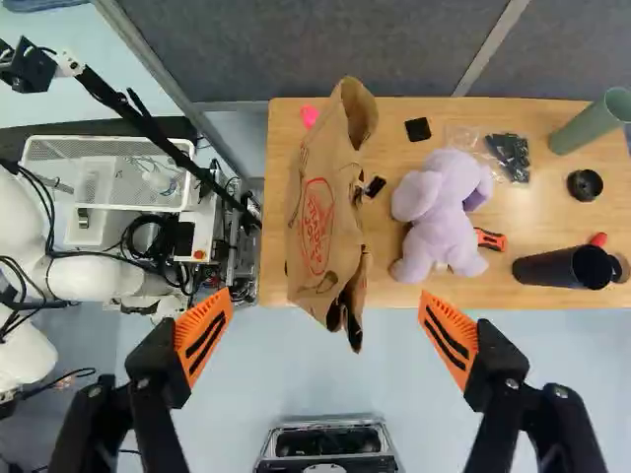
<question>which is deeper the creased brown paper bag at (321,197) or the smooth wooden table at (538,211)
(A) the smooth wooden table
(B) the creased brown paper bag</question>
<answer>A</answer>
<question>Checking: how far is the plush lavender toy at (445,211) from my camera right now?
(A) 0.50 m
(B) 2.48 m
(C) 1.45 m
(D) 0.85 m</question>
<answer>A</answer>
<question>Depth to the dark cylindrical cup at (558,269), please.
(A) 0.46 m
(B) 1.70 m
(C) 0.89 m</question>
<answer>A</answer>
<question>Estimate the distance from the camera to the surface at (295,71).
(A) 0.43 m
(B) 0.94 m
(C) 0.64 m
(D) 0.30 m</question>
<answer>C</answer>
